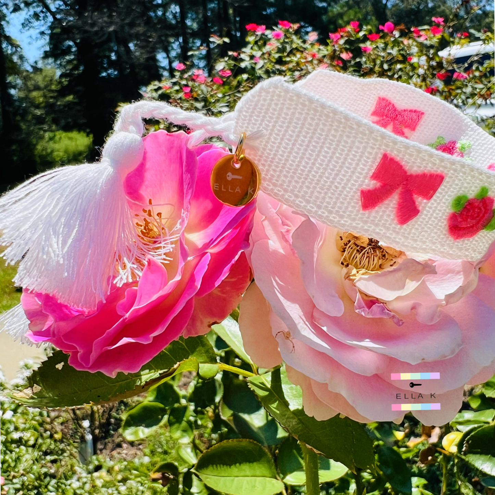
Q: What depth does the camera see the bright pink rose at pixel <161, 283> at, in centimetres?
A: 16.1 cm
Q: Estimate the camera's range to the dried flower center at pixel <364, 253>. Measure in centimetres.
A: 17.5 cm
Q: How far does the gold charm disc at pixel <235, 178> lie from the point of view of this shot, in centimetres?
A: 15.6 cm
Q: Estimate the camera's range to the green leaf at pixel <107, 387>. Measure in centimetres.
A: 18.5 cm
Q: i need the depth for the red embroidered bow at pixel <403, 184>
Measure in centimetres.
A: 15.5 cm
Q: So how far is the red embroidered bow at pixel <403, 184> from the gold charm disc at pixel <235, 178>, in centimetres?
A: 3.4 cm
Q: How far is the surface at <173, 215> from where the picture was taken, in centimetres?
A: 17.6 cm
